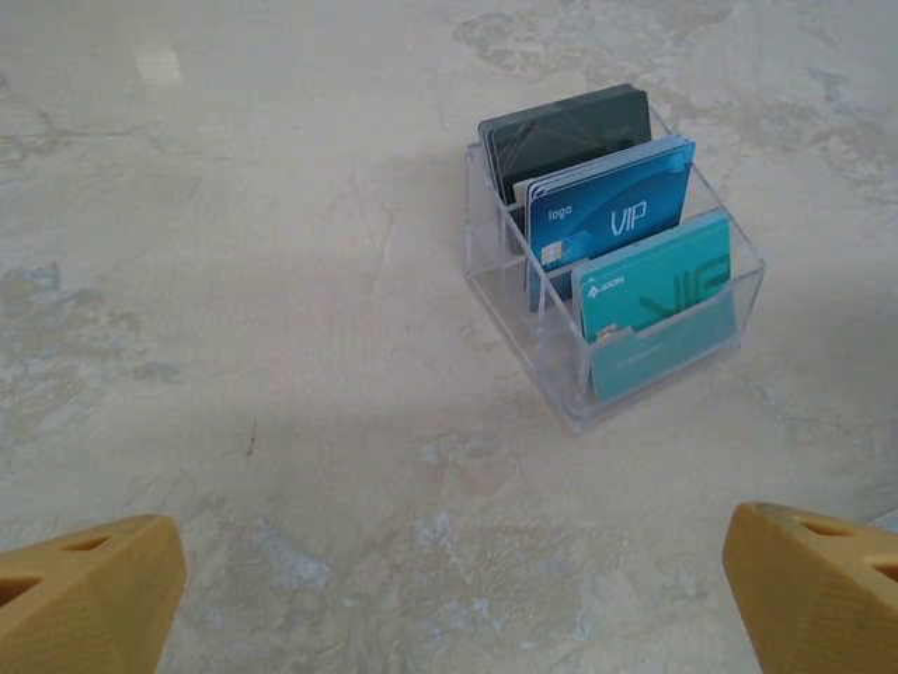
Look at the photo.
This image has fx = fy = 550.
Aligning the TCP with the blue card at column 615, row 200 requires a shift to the right.
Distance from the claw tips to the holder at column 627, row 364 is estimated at 6.1 inches.
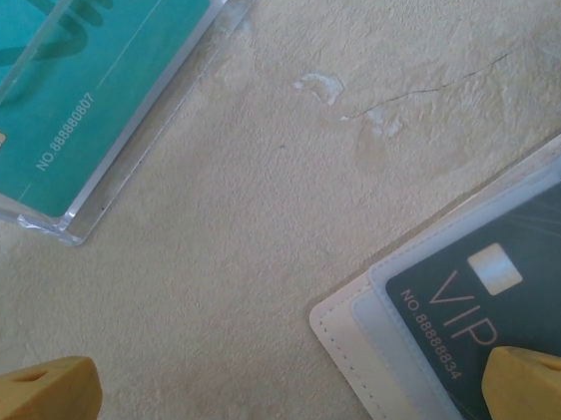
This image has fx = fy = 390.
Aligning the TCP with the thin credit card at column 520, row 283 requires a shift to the right.
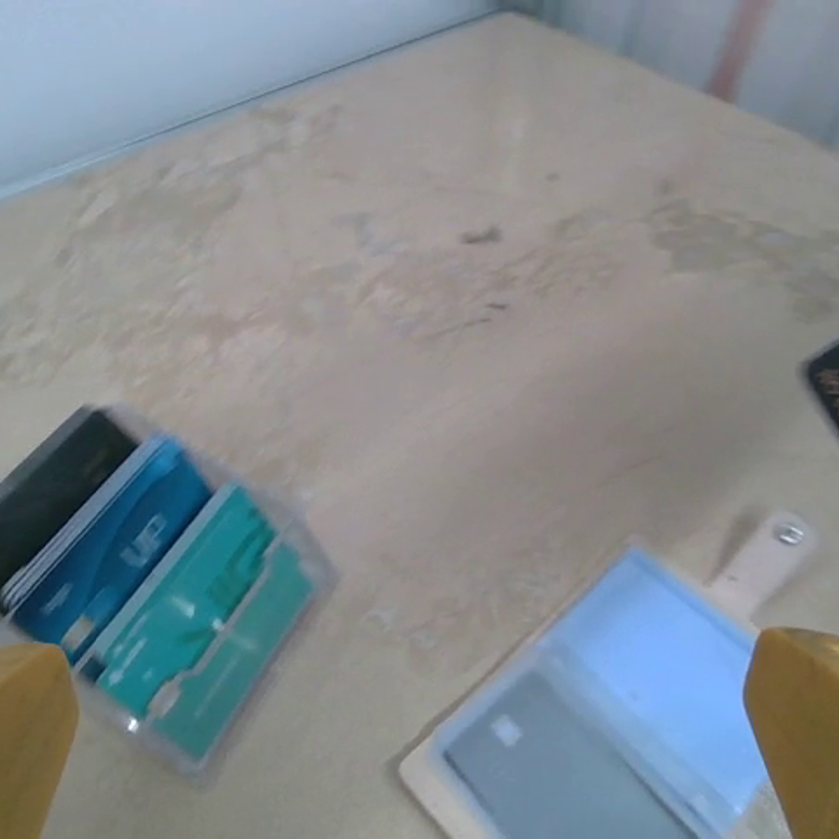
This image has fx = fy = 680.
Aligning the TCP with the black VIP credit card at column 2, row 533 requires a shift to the left.
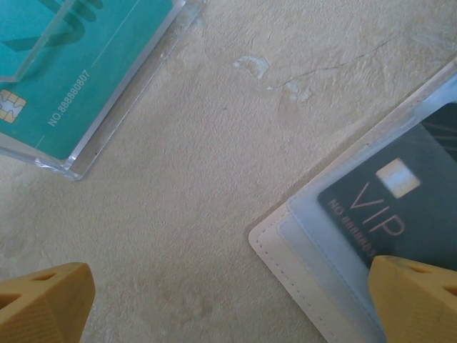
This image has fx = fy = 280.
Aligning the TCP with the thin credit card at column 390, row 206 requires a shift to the right.
